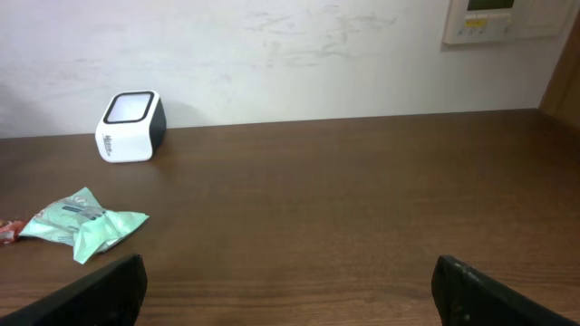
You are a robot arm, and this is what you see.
the teal packet side relative to gripper (left/right): Left
jaw tips to the teal packet forward along the tool axis: 19 cm
